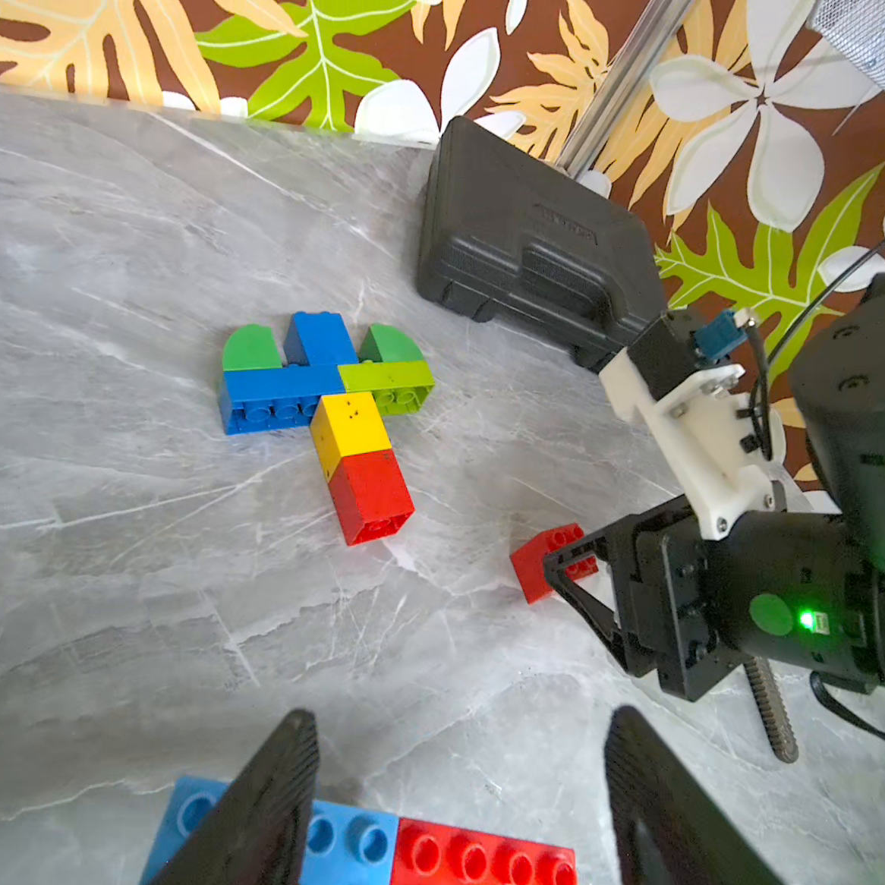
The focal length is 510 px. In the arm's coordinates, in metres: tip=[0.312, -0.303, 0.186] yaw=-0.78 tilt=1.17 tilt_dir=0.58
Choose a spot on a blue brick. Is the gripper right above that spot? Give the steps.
Blue brick: at (344, 843)
Going straight down, the gripper lands at: (283, 811)
Gap right in the picture ≈ 0.001 m
Gap up in the picture ≈ -0.013 m
Picture right, in the arm's axes = (cos(yaw), sin(yaw)) = (cos(-0.78), sin(-0.78)) = (0.711, -0.703)
Picture up, in the arm's axes = (-sin(yaw), cos(yaw)) = (0.703, 0.711)
Move = gap right × picture right + gap up × picture up = 0.001 × (0.711, -0.703) + (-0.013) × (0.703, 0.711) = (-0.008, -0.010) m
Target = tip + move = (0.312, -0.303) + (-0.008, -0.010) = (0.304, -0.313) m
Length of the move = √((-0.008)² + (-0.010)²) = 0.013 m
Lined up (within 0.02 m)? 0.013 < 0.02, so yes
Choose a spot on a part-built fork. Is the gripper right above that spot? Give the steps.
Part-built fork: at (323, 395)
Going straight down, the gripper lands at: (283, 811)
Gap right in the picture ≈ -0.022 m (measured parallel to the ground, though from here the point appears right of the landing spot)
Gap up in the picture ≈ 0.185 m
Picture right, in the arm's axes = (cos(yaw), sin(yaw)) = (cos(-0.78), sin(-0.78)) = (0.711, -0.703)
Picture up, in the arm's axes = (-sin(yaw), cos(yaw)) = (0.703, 0.711)
Move = gap right × picture right + gap up × picture up = -0.022 × (0.711, -0.703) + 0.185 × (0.703, 0.711) = (0.114, 0.147) m
Target = tip + move = (0.312, -0.303) + (0.114, 0.147) = (0.426, -0.156) m
Length of the move = √(0.114² + 0.147²) = 0.186 m
Lined up (within 0.02 m)? 0.186 ≥ 0.02, so no
